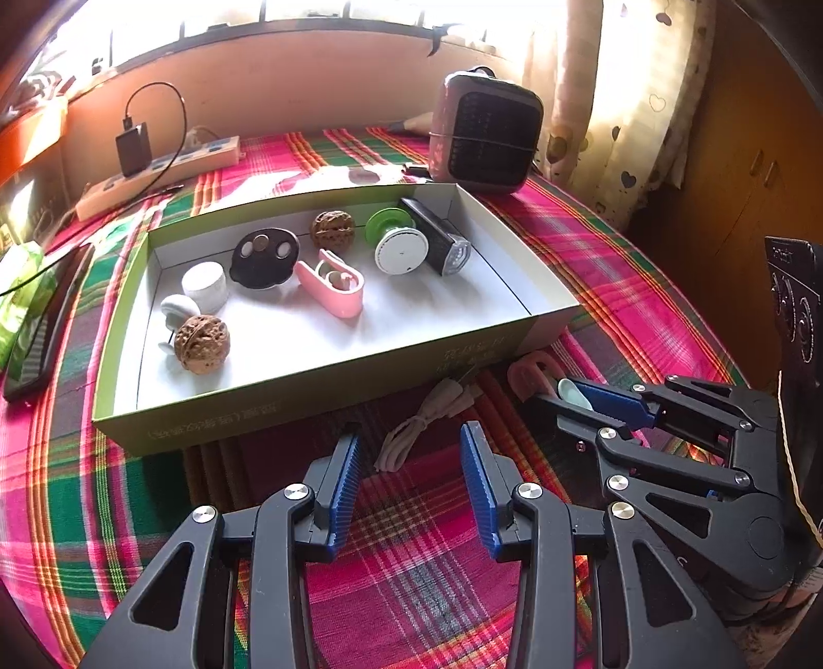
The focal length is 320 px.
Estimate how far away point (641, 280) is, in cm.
27.2
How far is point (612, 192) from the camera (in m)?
0.68
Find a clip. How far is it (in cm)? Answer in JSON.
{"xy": [338, 288], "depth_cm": 17.0}
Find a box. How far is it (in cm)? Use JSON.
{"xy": [278, 358], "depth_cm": 14.6}
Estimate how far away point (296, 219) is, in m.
0.20
